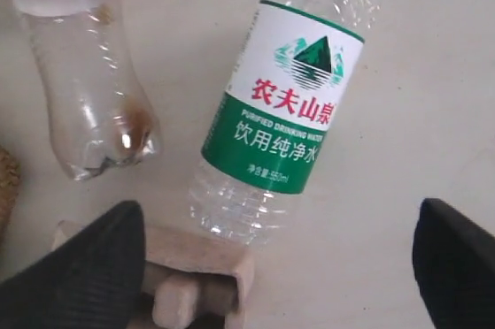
on the wrist cam picture how far up or down is the green-label bottle at (289, 98) from where the fingers aim
up: 4 mm
Tell me whether the red-label bottle at (83, 63) sits left of the fingers.
yes
Find the depth of the green-label bottle at (289, 98).
216 mm
